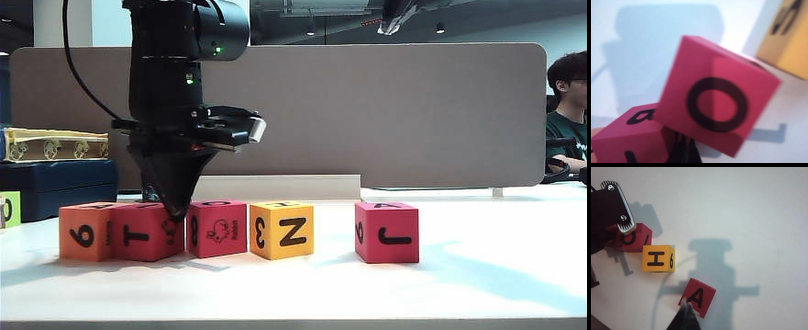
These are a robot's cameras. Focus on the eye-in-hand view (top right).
- Estimate how far from the lens the O-topped block at (718,102) is.
- 3.1 inches
- Tell me if the spot at pixel (800,60) is beyond 4 inches from the camera. Yes or no?
- No
- Where along the depth axis is the spot at pixel (778,140), counting from the camera?
- 5.3 inches
- Which is closer to where the photo was taken from, the spot at pixel (678,155) or the spot at pixel (594,34)?
- The spot at pixel (678,155)
- Please give distance of the spot at pixel (800,60) from the O-topped block at (718,102).
- 1.6 inches
- If you stretched a string from the spot at pixel (778,140) straight to the spot at pixel (710,13), how long would it be?
- 4.7 inches
- Camera distance of the spot at pixel (713,39)?
- 4.7 inches
- Check: the spot at pixel (603,26) nearer than 4 inches to camera? Yes or no?
- No
